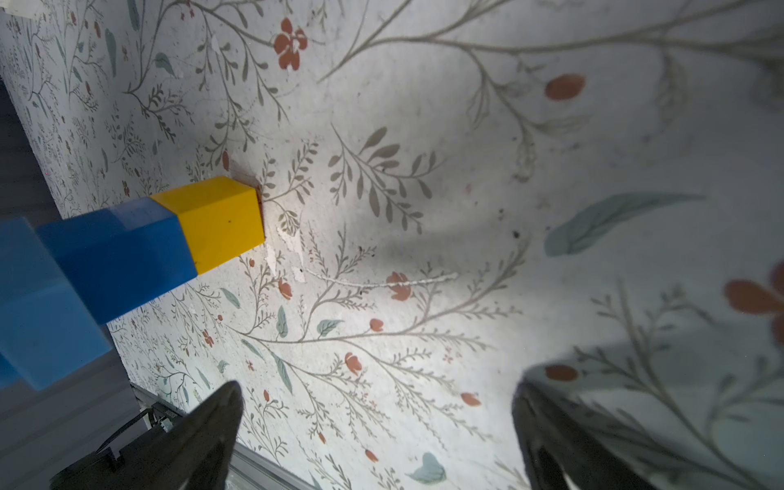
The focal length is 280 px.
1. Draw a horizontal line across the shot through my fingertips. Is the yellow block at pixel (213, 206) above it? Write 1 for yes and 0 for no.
1
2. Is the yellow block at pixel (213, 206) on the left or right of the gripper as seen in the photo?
left
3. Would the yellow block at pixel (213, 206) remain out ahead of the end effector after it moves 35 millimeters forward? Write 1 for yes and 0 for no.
1
